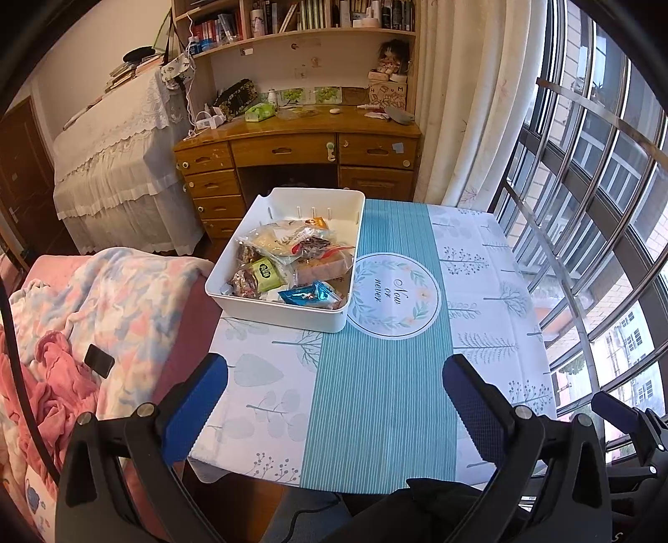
Prompt: For the log: distance between the white bin at column 279, row 310 and the wooden desk at column 292, row 155? A rough figure will do. Don't use digits.
Response: eighty-eight centimetres

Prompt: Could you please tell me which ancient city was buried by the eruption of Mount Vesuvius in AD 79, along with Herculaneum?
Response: Pompeii

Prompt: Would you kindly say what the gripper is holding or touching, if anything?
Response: The gripper jaws appear to be open and not holding anything.

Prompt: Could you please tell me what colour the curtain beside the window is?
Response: The curtain is cream-coloured.

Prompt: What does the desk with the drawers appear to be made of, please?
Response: Brown wood

